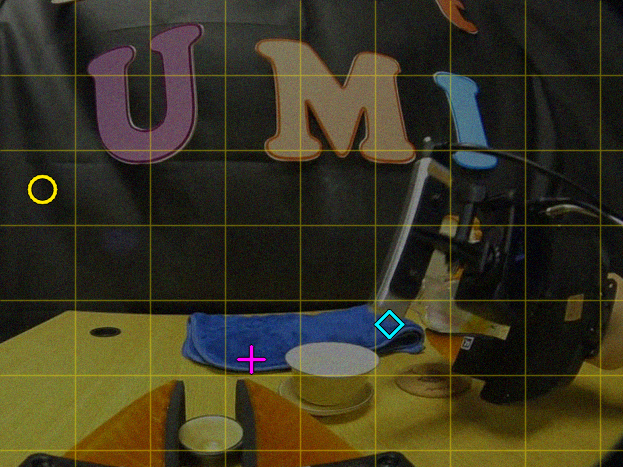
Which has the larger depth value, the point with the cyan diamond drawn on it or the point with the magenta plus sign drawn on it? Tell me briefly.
The farther one is the point with the cyan diamond drawn on it.

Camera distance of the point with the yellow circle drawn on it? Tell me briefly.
48.1 centimetres from the camera.

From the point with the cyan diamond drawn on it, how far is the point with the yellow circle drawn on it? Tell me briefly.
The distance is about 67.9 centimetres.

